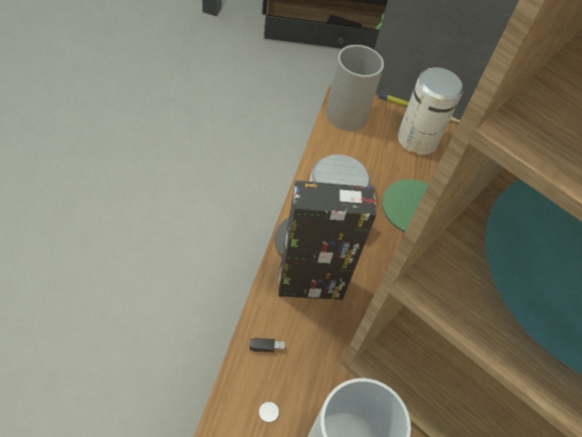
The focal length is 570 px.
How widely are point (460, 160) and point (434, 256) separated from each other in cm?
17.7

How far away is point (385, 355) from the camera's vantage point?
2.211 feet

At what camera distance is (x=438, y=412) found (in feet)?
2.10

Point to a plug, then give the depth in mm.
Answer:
[265, 345], 667 mm

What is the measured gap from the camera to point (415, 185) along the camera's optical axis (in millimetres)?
843

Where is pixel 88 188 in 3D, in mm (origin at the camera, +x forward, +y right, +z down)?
(1928, -665, -95)

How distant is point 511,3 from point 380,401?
2.560 ft

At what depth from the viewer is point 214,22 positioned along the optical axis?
2495 mm

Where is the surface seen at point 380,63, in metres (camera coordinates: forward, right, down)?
(0.840, 0.131, -0.226)

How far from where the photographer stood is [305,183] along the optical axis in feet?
1.92

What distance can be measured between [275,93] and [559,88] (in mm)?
1973

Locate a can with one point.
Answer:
(430, 110)

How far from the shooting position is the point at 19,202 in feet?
6.13

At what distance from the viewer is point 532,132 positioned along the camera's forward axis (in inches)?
13.54

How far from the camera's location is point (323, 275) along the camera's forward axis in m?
0.67
